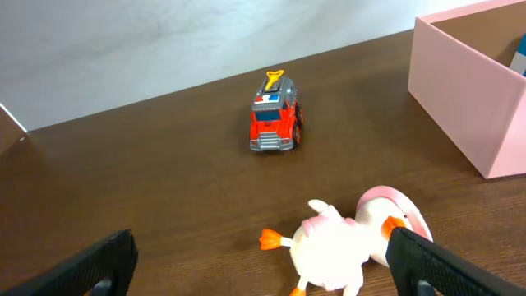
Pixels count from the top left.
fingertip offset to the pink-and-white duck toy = 0.051 m to the right, 0.073 m down, 0.071 m forward
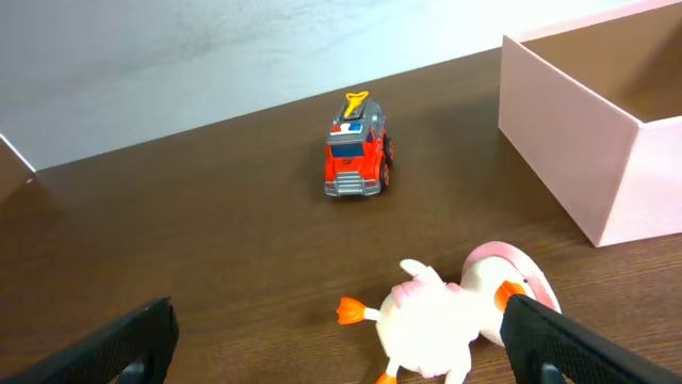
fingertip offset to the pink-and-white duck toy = 0.052 m to the right, 0.073 m down, 0.072 m forward
